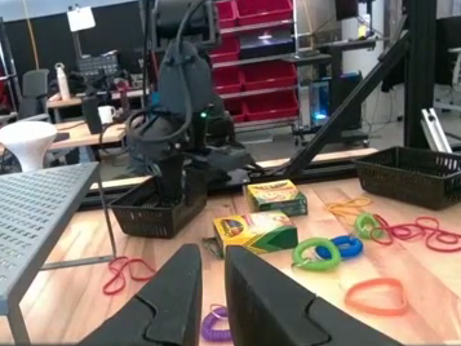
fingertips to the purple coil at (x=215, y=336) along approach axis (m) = 0.225
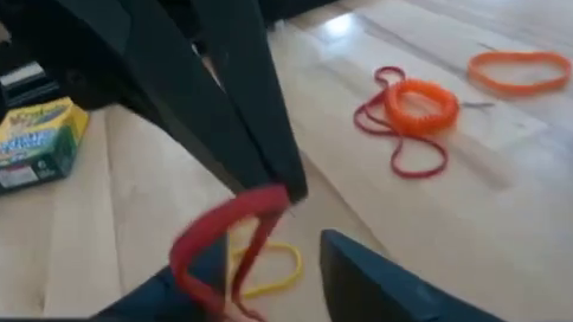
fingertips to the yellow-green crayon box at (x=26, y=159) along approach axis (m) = 0.194
